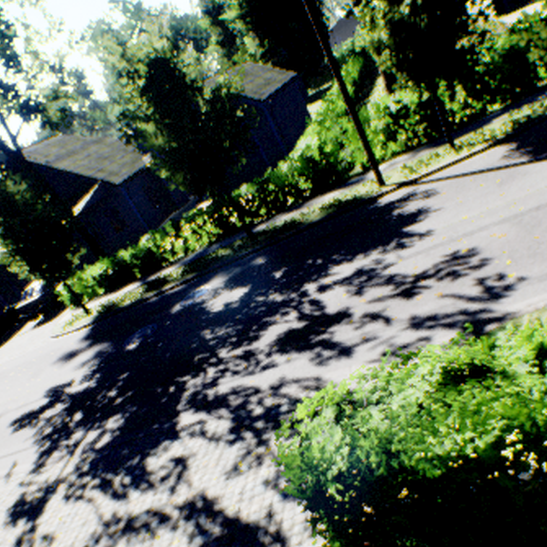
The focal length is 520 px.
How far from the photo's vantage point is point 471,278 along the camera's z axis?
925cm

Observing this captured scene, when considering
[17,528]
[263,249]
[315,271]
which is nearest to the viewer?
[17,528]

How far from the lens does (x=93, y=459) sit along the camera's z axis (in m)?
10.1

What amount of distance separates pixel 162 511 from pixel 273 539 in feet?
7.51

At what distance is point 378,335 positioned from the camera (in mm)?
9033

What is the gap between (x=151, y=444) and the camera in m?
9.42

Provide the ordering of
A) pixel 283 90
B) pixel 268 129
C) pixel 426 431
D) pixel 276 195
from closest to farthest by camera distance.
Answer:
pixel 426 431, pixel 276 195, pixel 268 129, pixel 283 90

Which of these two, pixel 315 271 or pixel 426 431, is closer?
pixel 426 431

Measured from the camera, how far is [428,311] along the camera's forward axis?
29.3 feet

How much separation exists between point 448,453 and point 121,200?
1250 inches

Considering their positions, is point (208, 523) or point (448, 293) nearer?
point (208, 523)

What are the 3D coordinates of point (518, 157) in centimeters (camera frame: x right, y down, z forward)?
(602, -272, 1348)

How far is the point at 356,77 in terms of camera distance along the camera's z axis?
4002cm

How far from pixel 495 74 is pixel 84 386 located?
15.6 m

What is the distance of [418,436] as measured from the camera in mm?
4067

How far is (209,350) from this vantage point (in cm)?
1224

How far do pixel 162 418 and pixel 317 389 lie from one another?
3631mm

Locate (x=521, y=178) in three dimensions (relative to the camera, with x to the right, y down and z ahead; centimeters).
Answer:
(554, -201, 1216)

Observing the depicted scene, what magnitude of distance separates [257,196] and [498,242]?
12075mm

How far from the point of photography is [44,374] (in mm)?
17624

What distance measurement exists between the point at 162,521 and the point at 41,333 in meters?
18.8

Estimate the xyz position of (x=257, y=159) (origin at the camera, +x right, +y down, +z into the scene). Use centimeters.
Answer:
(-89, -608, 3068)

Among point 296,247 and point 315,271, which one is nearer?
point 315,271
